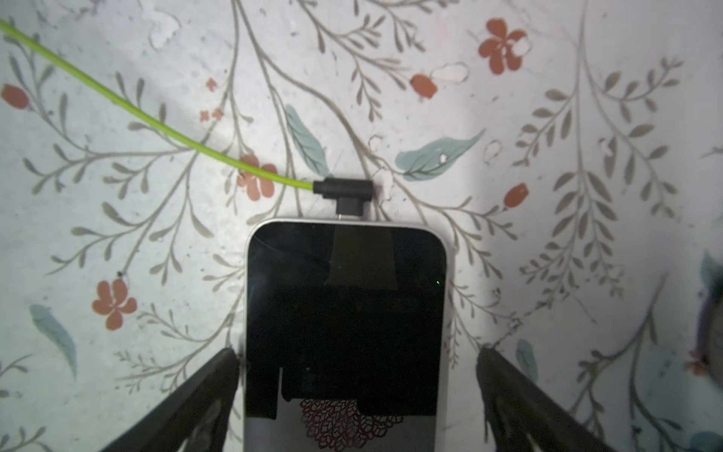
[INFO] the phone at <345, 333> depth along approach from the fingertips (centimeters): 0.5
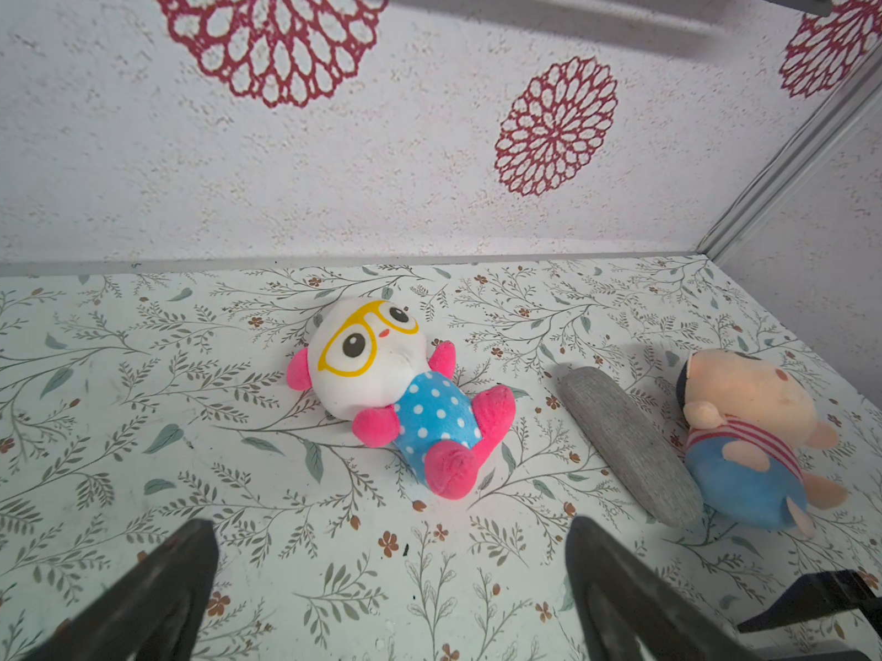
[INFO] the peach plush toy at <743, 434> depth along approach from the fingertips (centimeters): 20.5
